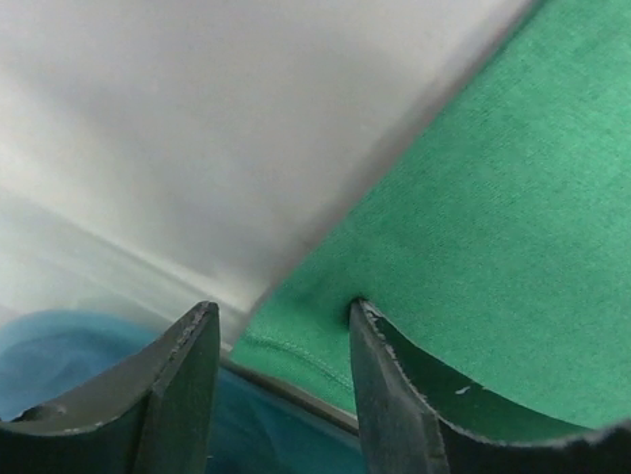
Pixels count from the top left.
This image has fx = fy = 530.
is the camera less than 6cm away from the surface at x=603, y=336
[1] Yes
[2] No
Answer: [2]
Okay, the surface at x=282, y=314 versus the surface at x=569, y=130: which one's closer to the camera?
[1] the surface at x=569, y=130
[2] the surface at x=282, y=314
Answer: [1]
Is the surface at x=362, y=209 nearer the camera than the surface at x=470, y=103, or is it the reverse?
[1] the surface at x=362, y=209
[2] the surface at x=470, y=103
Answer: [2]
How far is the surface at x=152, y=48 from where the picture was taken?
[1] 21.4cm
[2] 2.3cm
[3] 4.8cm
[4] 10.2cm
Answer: [4]
